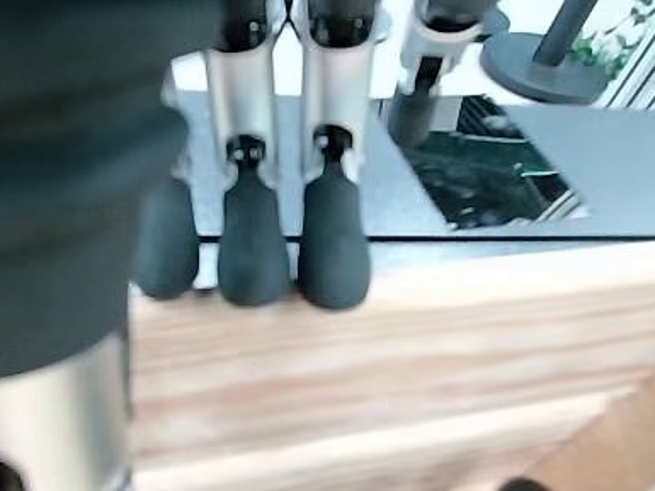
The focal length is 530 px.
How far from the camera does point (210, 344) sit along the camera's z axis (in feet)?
0.37

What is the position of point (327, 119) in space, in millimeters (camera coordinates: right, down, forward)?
(0, -31, 138)

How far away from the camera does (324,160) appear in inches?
5.29

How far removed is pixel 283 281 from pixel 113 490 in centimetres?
4.9

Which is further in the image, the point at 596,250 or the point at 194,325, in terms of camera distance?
the point at 596,250

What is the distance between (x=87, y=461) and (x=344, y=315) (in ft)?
0.21

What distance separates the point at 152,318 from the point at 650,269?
11.9 centimetres

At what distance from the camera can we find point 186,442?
137 millimetres

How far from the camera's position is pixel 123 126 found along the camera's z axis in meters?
0.05

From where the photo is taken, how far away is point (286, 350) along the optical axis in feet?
0.40

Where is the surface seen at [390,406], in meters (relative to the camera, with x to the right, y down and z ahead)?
(0.018, 0.047, 0.156)

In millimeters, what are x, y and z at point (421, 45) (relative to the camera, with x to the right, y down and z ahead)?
(22, -47, 136)

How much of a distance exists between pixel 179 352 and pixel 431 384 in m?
0.07

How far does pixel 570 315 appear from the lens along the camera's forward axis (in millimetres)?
143

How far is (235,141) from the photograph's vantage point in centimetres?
14.2

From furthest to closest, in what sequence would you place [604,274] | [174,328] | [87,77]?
[604,274] → [174,328] → [87,77]

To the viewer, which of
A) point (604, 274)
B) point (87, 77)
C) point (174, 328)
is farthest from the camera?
point (604, 274)

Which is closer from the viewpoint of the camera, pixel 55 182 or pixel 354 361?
pixel 55 182

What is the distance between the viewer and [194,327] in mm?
107

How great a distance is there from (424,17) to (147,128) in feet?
0.30

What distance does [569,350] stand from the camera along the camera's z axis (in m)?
0.16

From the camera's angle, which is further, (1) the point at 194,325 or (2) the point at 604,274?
(2) the point at 604,274

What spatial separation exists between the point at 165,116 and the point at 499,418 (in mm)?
164
